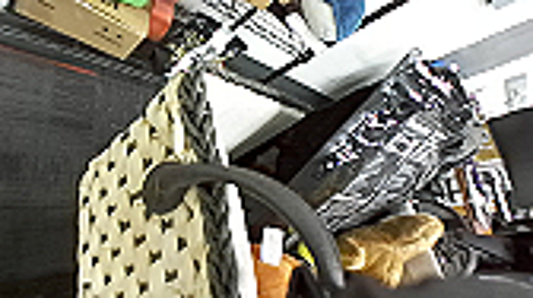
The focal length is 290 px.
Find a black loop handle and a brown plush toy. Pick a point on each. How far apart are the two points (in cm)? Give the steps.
Black loop handle: at (277, 198), depth ≈ 9.8 cm
Brown plush toy: at (379, 245), depth ≈ 30.9 cm
Gap in the image plane ≈ 14.7 cm
Depth gap = 30.9 - 9.8 = 21.1 cm
Straight-line distance = sqrt(gap in the image plane^2 + depth gap^2) = sqrt(14.7^2 + 21.1^2) = 25.7 cm
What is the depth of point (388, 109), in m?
0.247
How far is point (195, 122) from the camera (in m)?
0.161
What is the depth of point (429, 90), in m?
0.254
